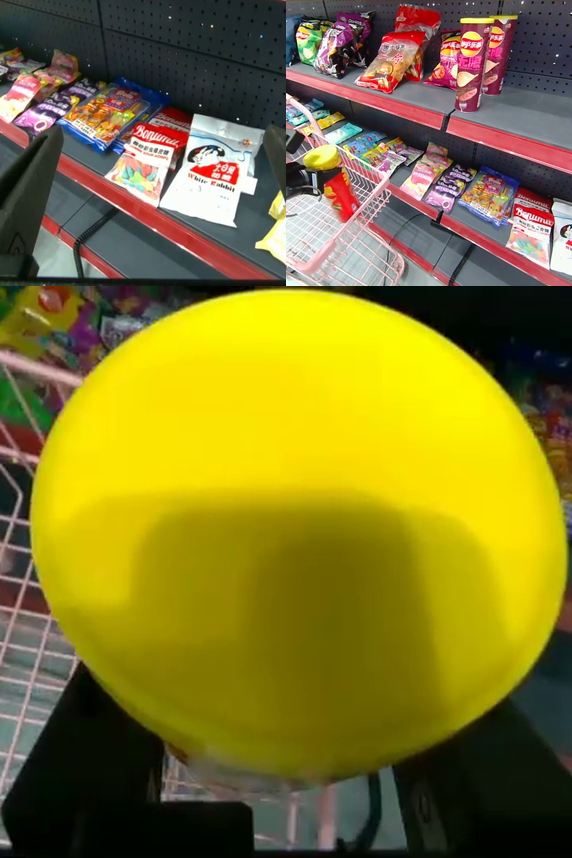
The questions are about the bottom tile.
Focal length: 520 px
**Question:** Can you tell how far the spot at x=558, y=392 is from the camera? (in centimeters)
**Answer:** 61 cm

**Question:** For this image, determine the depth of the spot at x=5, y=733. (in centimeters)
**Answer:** 85 cm

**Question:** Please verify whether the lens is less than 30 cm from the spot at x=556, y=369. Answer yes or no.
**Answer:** No

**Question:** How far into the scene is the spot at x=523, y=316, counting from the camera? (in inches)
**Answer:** 24 in

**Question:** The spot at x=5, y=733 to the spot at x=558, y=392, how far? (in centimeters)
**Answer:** 95 cm

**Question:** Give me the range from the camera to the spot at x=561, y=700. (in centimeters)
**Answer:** 94 cm

